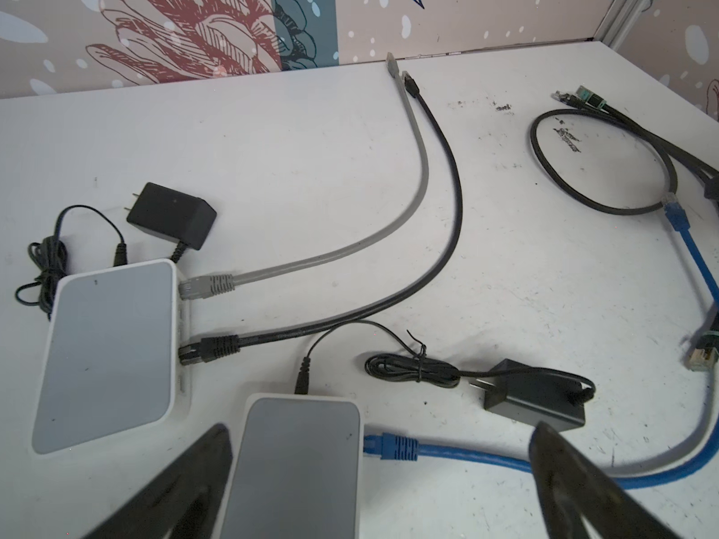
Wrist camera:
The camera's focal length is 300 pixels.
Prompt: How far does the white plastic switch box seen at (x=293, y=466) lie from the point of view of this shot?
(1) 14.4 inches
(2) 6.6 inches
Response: (2) 6.6 inches

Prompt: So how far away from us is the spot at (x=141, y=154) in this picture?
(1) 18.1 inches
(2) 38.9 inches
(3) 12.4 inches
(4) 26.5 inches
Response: (3) 12.4 inches

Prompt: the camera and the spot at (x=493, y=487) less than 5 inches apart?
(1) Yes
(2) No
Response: (2) No

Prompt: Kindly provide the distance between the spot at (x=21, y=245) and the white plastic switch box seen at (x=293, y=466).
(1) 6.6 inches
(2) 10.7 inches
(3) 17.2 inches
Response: (2) 10.7 inches

